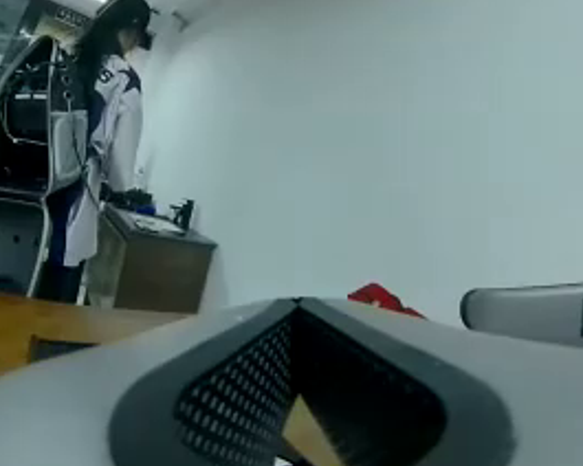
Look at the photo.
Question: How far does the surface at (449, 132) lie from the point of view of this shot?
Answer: 98 centimeters

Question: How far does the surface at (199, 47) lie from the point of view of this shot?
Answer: 267 centimeters

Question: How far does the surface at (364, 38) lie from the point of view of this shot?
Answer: 128 centimeters

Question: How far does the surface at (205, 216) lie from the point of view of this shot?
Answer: 197 centimeters

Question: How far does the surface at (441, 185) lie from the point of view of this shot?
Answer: 99 centimeters

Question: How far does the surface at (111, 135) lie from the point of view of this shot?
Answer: 88 centimeters

